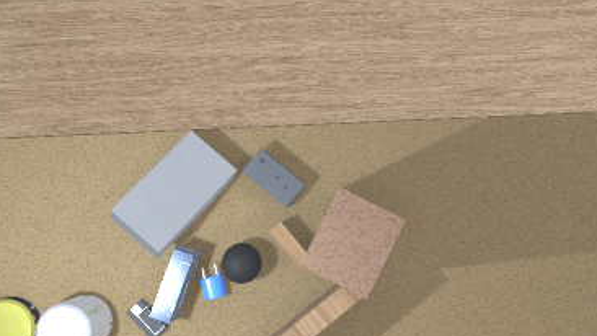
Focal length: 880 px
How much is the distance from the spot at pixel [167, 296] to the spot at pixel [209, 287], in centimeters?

Around 6.3cm.

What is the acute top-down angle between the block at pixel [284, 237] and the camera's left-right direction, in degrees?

Around 50°.

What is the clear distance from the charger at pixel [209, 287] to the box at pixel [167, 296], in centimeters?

Around 0.8cm.

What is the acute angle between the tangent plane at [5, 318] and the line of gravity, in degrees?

Around 90°.

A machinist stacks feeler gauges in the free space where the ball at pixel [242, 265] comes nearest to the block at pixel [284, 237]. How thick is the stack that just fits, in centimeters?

Around 3.0cm.

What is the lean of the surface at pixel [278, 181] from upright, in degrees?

Around 89°.

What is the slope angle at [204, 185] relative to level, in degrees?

Around 23°.

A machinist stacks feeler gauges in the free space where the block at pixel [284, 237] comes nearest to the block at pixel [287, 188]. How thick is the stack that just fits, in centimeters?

Around 2.1cm.

